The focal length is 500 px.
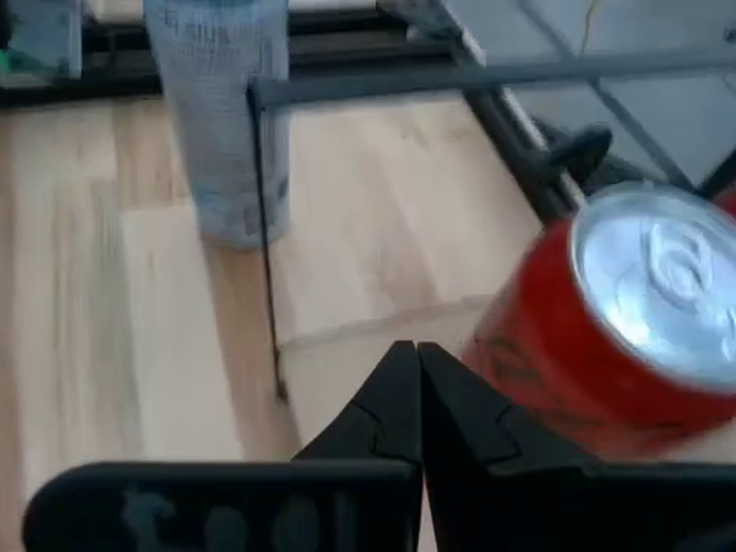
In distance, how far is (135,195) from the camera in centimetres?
31.1

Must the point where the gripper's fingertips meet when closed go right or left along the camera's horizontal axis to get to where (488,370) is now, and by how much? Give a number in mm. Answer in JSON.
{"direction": "right", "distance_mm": 26}

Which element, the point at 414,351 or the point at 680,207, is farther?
the point at 680,207

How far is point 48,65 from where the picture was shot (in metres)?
0.332

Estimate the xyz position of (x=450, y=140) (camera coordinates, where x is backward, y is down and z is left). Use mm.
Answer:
(-376, -102, -62)

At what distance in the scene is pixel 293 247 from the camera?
30.5 cm

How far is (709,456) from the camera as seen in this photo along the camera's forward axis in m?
0.218

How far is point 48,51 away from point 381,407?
38.4 cm

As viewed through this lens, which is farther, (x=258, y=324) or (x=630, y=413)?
(x=258, y=324)

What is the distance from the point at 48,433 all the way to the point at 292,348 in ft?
0.408

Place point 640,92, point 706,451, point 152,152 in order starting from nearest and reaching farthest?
point 706,451 → point 152,152 → point 640,92

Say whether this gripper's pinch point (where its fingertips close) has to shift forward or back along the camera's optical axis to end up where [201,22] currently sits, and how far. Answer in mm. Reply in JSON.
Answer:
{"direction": "forward", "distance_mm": 68}

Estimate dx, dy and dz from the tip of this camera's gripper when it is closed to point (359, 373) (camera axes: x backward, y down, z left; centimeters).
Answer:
(-10.8, 2.3, 1.4)

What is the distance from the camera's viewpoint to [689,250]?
4.47 inches

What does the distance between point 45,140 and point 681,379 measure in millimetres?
374

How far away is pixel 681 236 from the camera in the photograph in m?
0.115

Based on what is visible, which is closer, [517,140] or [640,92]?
[517,140]

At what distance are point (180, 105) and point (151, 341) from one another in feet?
0.404

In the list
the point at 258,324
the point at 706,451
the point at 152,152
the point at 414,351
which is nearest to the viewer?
the point at 414,351

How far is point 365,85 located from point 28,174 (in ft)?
0.950

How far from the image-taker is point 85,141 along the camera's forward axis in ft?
1.080

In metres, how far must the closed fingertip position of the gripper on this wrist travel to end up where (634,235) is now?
0.059

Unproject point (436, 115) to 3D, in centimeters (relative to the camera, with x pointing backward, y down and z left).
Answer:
(-38.9, -12.5, -5.4)

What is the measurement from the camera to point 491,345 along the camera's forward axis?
0.149 meters

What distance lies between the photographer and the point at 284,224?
305 millimetres

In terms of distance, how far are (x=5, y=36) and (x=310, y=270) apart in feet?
0.863

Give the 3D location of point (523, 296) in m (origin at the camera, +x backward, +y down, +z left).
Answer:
(-0.131, 0.006, -0.041)
